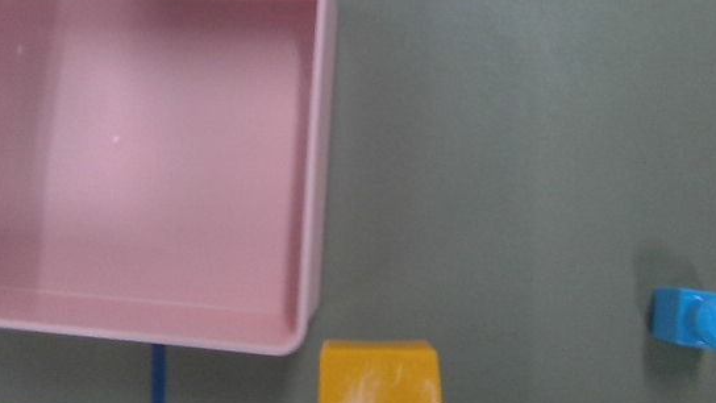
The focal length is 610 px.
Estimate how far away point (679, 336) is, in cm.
34.4
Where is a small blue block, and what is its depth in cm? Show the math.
Location: (689, 318)
Endpoints: (697, 346), (704, 291)
Size in the image = sqrt((704 - 697)^2 + (346 - 291)^2) = 55 px
Real size: about 3.1 cm
Distance = focal length * real size / size in the image = 610 * 3.1 / 55 = 34.4 cm
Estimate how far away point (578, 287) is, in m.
0.39
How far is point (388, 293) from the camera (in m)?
0.40
